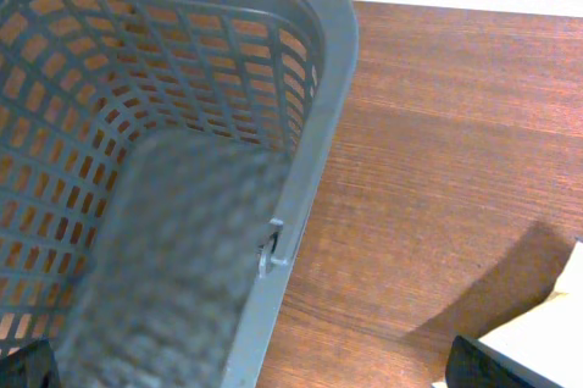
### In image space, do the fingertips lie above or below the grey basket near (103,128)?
Below.

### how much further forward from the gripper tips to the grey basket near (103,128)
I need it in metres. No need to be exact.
0.38 m.

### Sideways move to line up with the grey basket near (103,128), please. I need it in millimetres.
Left by 173 mm.

